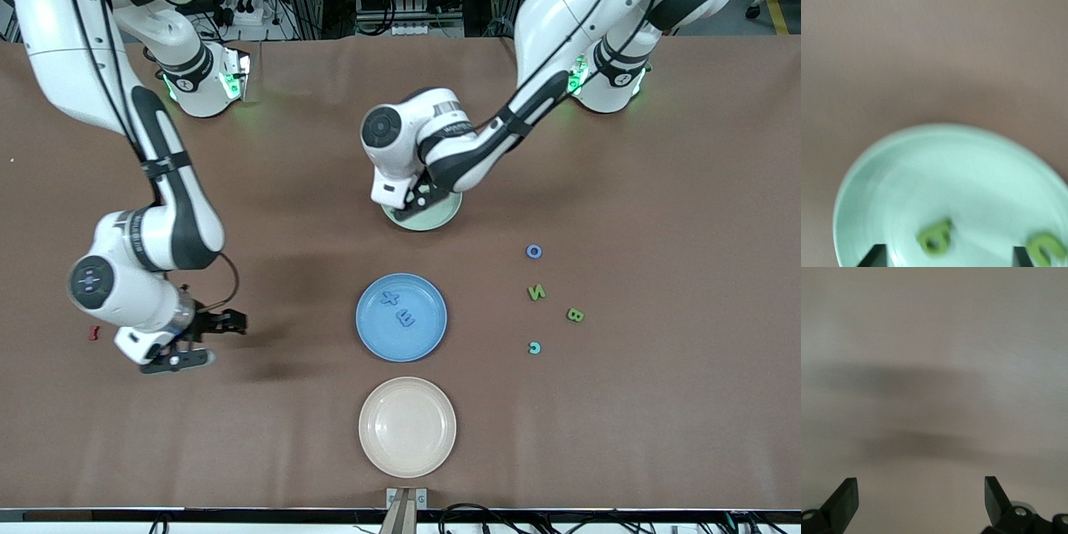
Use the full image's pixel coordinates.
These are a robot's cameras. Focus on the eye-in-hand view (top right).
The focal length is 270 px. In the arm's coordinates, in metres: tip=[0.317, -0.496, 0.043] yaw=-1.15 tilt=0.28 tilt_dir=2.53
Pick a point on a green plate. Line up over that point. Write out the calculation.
Green plate: pixel (971, 152)
Going straight down, the gripper lands at: (967, 230)
Gap right in the picture ≈ 0.005 m
Gap up in the picture ≈ 0.062 m
Picture right, in the arm's axes = (cos(yaw), sin(yaw)) = (cos(-1.15), sin(-1.15)) = (0.408, -0.913)
Picture up, in the arm's axes = (-sin(yaw), cos(yaw)) = (0.913, 0.408)
Move = gap right * picture right + gap up * picture up = 0.005 * (0.408, -0.913) + 0.062 * (0.913, 0.408) = (0.059, 0.021) m
Goal = tip + move = (0.317, -0.496) + (0.059, 0.021) = (0.376, -0.475) m
Length of the move = sqrt(0.059^2 + 0.021^2) = 0.063 m
Lined up before the move (within 0.02 m)? 0.063 >= 0.02, so no
